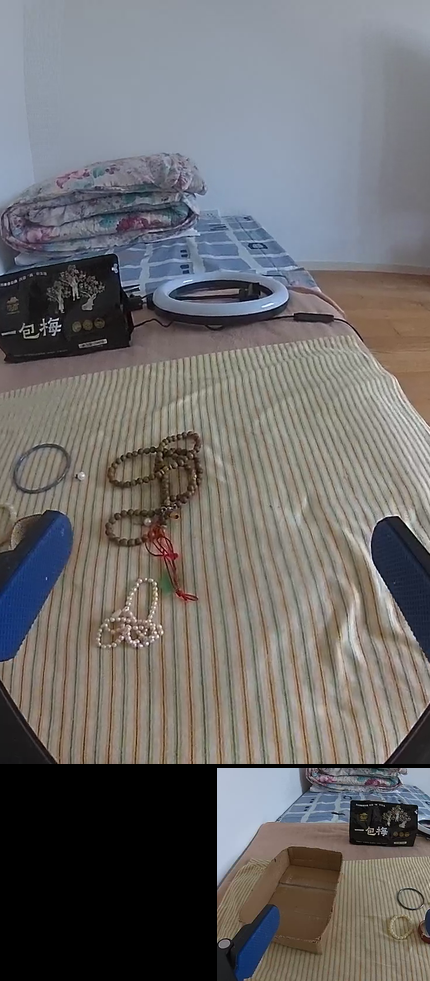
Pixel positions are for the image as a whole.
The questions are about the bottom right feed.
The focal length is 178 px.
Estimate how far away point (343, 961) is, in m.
0.285
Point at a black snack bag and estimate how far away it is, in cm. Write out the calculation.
Position in the image: (383, 822)
Endpoints: (383, 845), (384, 802)
Size in pixels = sqrt((384 - 383)^2 + (845 - 802)^2) = 43 px
Real size ≈ 15.0 cm
Distance from the camera = focal length * real size / size in pixels = 178 * 15.0 / 43 = 62.1 cm
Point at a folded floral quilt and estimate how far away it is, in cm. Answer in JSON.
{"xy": [354, 770], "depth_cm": 118.6}
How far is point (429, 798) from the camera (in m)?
1.272
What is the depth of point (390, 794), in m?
1.254
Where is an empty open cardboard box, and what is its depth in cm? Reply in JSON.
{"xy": [304, 897], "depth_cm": 40.3}
